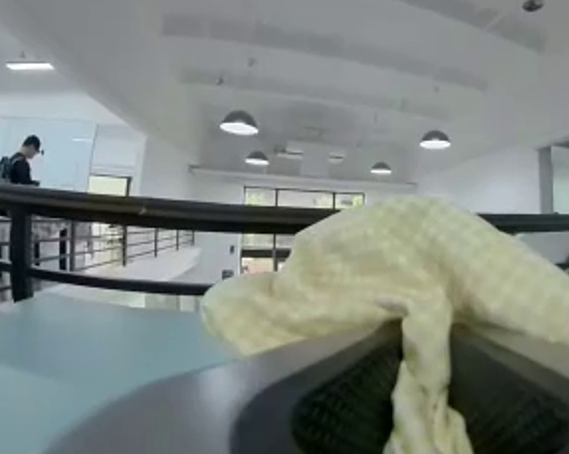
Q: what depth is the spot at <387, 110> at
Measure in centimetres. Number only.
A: 560.8
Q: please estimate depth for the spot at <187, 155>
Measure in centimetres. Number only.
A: 715.9
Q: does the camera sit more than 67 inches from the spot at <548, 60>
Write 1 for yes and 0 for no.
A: 1
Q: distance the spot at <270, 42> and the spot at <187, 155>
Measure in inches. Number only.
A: 144.1
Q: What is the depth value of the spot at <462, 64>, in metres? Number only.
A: 3.859
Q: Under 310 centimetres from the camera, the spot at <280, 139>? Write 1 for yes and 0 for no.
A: 0
